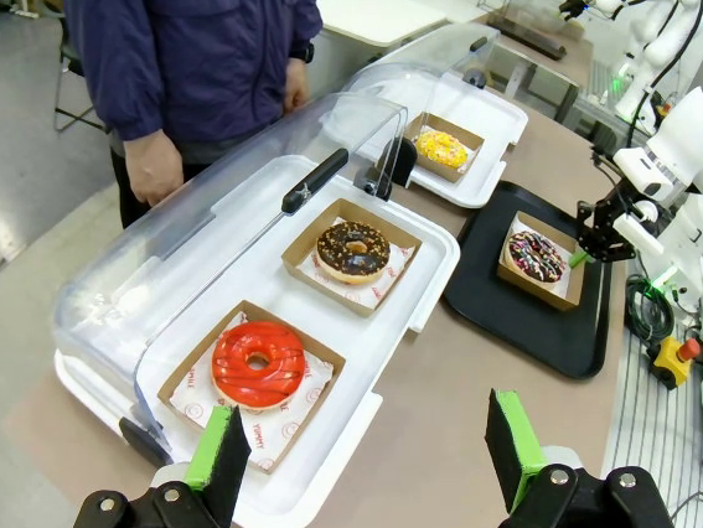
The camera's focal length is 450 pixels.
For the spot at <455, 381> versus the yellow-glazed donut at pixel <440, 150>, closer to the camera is the spot at <455, 381>.
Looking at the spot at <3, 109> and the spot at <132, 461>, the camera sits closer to the spot at <132, 461>.
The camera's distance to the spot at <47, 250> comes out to 147.4 cm.
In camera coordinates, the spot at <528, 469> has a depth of 9.8 cm.
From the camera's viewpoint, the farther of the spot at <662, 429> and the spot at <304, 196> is the spot at <662, 429>.
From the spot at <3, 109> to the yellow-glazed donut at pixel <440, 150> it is 267.9 cm.
